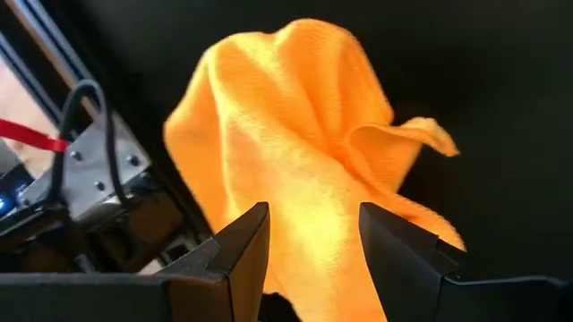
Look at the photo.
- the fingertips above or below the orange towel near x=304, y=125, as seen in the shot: below
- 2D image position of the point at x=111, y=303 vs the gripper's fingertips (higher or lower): lower
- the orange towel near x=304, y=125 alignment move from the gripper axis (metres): left: 0.002, up: 0.022
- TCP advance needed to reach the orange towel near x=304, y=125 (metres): 0.056
